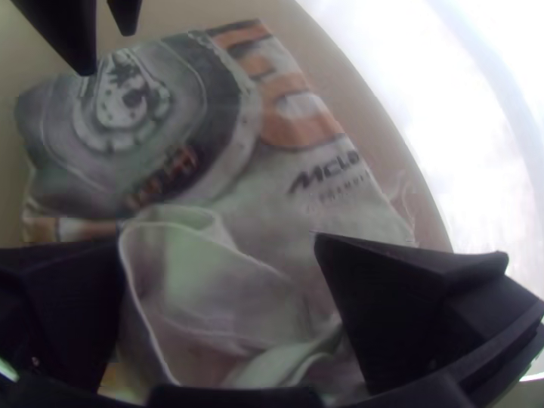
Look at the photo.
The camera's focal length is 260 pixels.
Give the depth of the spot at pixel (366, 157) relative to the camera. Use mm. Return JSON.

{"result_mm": 263}

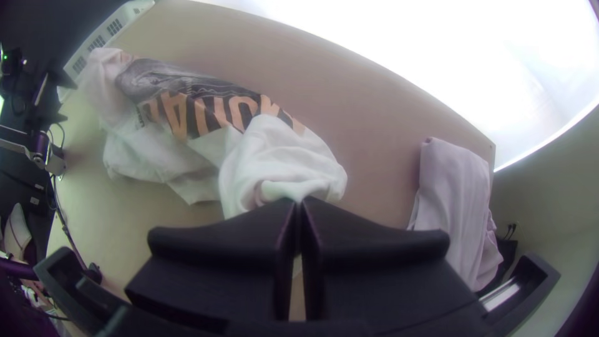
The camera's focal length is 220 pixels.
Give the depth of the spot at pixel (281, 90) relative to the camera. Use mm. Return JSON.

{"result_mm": 387}

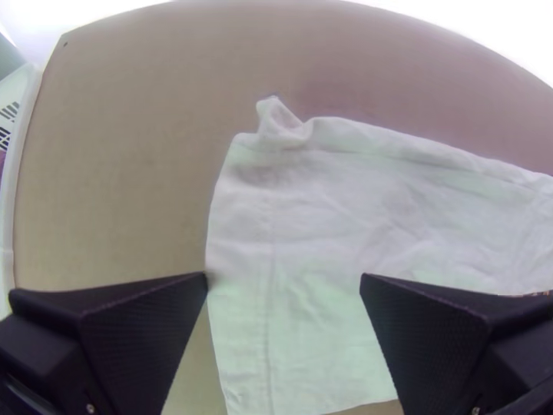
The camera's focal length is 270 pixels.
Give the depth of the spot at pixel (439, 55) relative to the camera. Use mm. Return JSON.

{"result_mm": 207}

